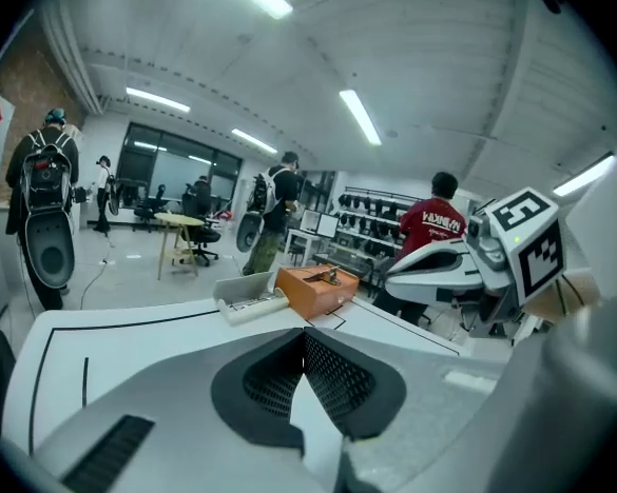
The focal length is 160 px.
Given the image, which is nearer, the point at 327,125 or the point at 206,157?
the point at 327,125

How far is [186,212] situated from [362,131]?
11.011 ft

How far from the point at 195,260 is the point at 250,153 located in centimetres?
419.9

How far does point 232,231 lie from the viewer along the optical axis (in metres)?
4.96

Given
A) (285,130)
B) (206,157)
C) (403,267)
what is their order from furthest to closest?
(206,157), (285,130), (403,267)

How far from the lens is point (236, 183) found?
4947 mm

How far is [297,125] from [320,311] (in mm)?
3755

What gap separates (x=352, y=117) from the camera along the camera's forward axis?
7.361 feet

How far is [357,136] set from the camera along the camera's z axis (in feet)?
9.15

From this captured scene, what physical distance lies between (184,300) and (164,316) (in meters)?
1.56

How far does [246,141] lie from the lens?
13.724 ft

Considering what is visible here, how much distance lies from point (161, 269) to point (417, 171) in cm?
526.2

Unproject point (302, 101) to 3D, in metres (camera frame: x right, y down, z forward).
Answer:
(-0.092, -2.426, 2.113)

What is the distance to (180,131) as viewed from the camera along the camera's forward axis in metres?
3.06

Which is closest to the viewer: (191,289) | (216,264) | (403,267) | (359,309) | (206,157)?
(403,267)

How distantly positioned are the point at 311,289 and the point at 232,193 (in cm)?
568.3

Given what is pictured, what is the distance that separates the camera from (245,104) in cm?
235.5

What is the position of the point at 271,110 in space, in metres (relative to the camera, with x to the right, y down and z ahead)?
(-0.700, -2.653, 2.479)

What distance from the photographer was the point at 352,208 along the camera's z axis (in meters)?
3.47

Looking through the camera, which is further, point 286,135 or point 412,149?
point 286,135

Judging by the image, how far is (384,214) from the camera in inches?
121.58

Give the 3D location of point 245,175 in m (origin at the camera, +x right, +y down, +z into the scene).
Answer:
(-2.139, -2.429, 4.920)
